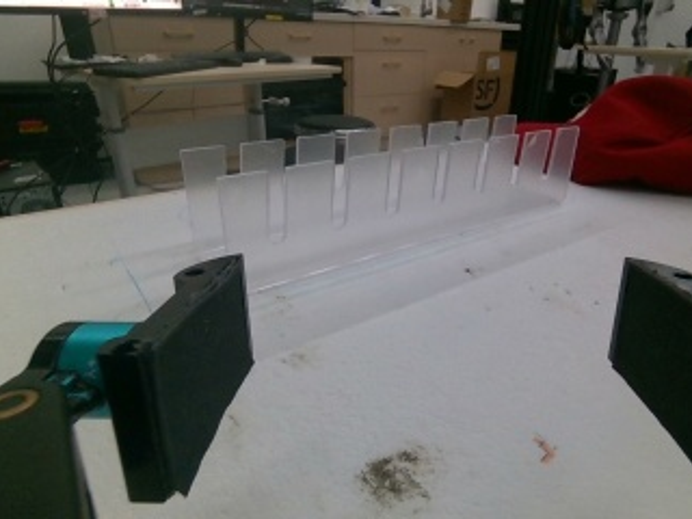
1. What's the camera's distance to the surface at (236, 450)? A rough figure will do. Say it as you would aloud.
seventeen centimetres
2. Can you tell how far the surface at (461, 478) is from the camera? A rough figure will do. Say it as you would aloud.
sixteen centimetres
3. Which has the larger distance to the camera, the surface at (256, 463) or the white mat at (446, 357)?
the white mat at (446, 357)
